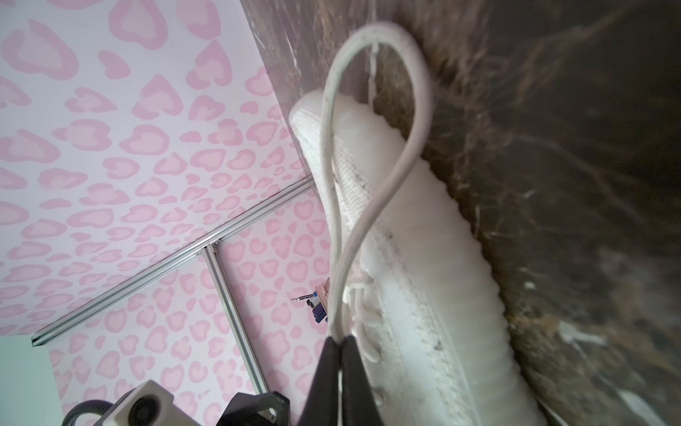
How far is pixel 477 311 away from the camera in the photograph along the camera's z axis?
8.1cm

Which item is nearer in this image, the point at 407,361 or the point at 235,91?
the point at 407,361

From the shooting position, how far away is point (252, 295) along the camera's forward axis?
2.489 ft

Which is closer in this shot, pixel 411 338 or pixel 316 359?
pixel 411 338

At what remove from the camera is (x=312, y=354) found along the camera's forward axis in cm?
71.4

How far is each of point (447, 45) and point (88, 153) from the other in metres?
0.552

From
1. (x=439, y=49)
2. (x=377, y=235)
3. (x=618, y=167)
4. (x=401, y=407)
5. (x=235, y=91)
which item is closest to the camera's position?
(x=618, y=167)

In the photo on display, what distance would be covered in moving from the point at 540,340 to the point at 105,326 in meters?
1.063

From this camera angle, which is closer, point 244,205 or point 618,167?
point 618,167

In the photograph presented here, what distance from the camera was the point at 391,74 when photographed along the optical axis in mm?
86

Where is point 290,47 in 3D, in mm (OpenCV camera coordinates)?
(-39, -123, 188)

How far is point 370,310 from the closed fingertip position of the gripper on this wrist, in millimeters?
29

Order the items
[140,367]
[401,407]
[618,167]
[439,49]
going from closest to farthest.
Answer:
[618,167] < [439,49] < [401,407] < [140,367]

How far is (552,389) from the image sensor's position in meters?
0.090

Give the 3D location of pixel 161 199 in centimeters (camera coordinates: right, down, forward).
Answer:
(-41.6, -3.2, 55.7)

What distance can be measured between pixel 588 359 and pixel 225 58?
1.585 feet

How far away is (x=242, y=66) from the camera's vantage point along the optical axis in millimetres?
402

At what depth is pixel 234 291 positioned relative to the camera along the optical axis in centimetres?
76.1

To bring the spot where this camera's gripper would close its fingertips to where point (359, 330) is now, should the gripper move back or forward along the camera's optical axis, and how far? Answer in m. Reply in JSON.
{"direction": "forward", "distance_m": 0.027}

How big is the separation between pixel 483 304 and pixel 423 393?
5.7 centimetres

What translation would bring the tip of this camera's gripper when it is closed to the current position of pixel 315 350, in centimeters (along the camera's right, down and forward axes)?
(-7.3, 33.2, 62.2)

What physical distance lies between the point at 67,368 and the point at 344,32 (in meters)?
1.137

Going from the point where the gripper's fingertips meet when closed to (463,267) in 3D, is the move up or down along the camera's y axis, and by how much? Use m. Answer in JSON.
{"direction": "up", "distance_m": 0.034}

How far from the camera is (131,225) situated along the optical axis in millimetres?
573

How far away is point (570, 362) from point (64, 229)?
75.9cm

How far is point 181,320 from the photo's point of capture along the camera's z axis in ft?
2.419

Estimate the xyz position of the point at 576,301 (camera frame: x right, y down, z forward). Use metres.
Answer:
(0.061, 0.021, 0.061)
